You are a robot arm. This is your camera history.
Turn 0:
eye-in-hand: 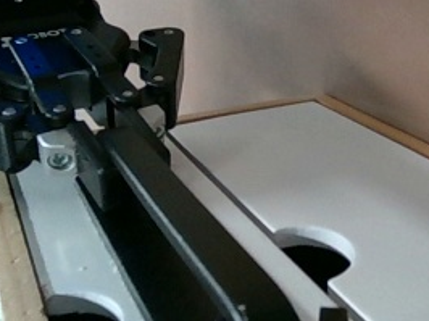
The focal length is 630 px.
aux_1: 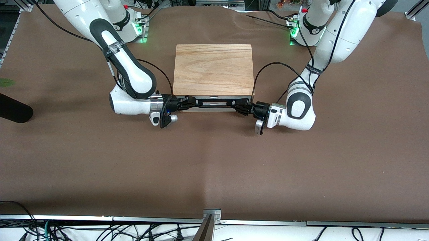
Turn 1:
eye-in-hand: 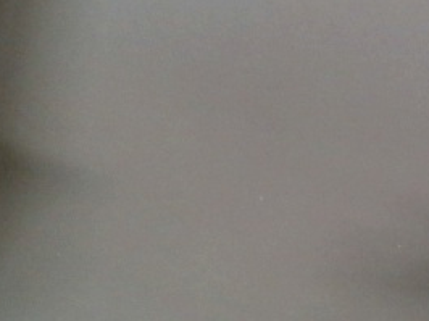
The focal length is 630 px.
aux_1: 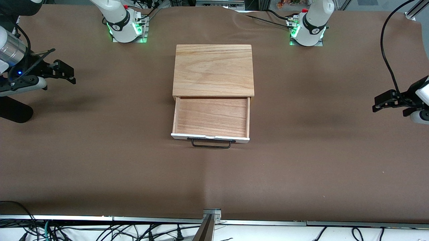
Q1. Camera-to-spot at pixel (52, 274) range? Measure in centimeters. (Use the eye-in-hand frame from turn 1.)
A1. 62.6 cm.

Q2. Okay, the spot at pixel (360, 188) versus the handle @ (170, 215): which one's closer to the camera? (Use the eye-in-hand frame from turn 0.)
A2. The handle @ (170, 215).

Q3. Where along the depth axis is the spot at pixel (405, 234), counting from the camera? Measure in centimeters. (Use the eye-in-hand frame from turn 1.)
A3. 54.4 cm.

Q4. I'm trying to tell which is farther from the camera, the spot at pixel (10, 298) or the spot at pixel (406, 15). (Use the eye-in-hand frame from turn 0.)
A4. The spot at pixel (406, 15).

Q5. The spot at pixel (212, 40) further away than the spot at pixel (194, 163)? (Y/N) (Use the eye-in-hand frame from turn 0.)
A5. Y.

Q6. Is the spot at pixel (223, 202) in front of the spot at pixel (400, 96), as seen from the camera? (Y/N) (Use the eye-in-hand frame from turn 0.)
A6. Y.

